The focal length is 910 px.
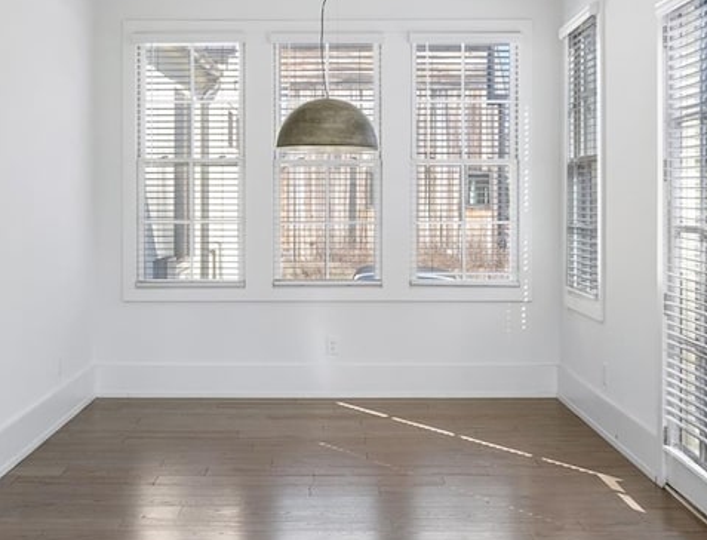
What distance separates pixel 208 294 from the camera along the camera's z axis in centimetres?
673

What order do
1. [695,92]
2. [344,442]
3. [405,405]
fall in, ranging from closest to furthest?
[695,92] → [344,442] → [405,405]

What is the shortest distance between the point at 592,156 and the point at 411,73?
1.53 m

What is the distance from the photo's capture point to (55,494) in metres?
4.45

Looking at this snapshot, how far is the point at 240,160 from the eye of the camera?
22.0 feet

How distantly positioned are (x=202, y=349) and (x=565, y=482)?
305cm

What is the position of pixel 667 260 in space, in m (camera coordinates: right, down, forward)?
(1.56, -0.05, 4.59)

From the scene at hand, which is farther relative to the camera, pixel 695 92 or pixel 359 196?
pixel 359 196

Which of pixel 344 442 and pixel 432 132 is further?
pixel 432 132

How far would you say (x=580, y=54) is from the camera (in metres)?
6.17

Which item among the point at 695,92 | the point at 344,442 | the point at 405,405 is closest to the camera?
the point at 695,92

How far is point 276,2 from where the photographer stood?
6.64 metres

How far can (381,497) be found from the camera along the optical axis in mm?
4428

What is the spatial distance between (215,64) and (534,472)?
3717 mm

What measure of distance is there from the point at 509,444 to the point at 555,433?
1.36 ft

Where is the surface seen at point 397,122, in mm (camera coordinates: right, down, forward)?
(328, -1090, 6718)

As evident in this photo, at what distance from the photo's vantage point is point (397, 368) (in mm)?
6796

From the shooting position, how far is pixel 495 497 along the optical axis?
14.6 feet

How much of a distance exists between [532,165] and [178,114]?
265 cm

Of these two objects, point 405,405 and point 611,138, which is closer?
point 611,138

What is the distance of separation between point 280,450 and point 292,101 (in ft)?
8.80

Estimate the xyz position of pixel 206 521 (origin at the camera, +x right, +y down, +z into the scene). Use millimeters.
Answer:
(-652, 1114, 4084)

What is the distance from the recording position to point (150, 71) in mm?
6683
